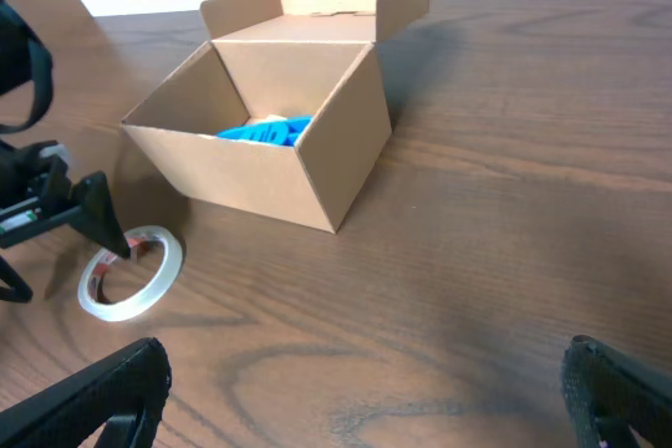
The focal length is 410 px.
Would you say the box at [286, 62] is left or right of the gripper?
Left.

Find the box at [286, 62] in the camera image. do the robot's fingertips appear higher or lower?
Lower.

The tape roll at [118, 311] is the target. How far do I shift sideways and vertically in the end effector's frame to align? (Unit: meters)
0.209 m left, then 0.141 m down.

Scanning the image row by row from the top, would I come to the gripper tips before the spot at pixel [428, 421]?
Yes.

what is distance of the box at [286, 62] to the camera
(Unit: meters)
0.398 m.

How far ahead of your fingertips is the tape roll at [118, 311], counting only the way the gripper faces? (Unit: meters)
0.206 m.

